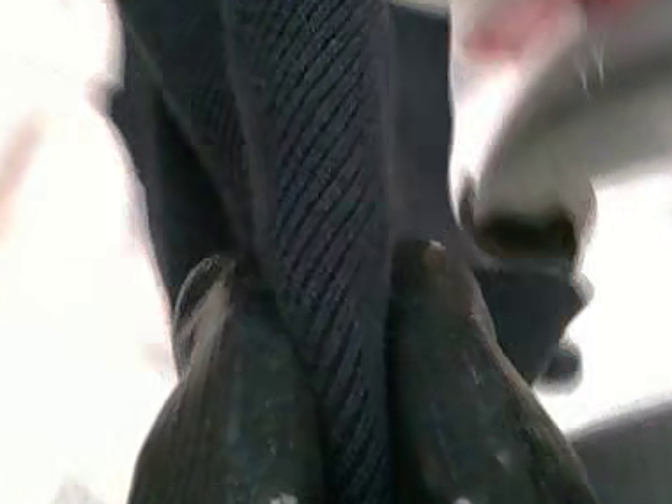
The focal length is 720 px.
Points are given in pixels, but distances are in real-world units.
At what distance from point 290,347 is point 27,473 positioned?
0.86 meters

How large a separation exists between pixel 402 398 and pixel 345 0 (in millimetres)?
38

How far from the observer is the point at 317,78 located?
0.07 m

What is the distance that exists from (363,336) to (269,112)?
0.02 m

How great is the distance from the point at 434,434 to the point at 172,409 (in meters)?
0.02

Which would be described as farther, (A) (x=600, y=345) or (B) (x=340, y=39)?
(A) (x=600, y=345)

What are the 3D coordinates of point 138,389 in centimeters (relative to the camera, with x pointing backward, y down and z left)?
(-85.0, 16.7, 23.8)

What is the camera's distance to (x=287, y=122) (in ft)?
0.22

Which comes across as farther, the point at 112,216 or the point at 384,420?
the point at 112,216

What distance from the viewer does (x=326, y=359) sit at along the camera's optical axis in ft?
0.20

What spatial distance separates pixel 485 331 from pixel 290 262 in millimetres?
19

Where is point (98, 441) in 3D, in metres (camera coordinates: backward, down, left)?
(-0.825, 0.223, 0.280)

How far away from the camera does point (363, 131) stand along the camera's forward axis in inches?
2.66

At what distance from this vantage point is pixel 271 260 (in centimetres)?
6.6

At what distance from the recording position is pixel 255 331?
0.206 feet

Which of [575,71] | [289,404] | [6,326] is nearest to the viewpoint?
[289,404]

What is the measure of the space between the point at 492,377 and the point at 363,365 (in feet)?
0.04

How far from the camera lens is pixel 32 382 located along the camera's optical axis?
84.9 centimetres

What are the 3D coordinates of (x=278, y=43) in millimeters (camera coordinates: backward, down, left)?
(-68, -20, 6)

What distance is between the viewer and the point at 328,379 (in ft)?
0.20

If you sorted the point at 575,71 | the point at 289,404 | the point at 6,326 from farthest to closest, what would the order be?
the point at 6,326, the point at 575,71, the point at 289,404

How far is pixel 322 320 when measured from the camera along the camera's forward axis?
0.208 ft

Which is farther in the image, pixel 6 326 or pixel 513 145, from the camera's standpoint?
pixel 6 326
